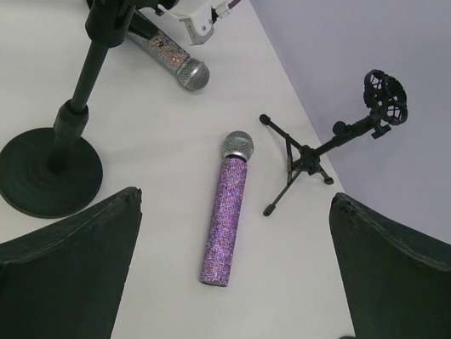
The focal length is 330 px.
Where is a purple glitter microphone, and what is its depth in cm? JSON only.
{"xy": [236, 149], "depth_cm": 51.0}
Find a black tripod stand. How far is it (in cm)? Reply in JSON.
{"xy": [385, 96], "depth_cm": 51.7}
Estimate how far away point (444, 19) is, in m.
0.523
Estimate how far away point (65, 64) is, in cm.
45.1
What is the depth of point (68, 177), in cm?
38.4
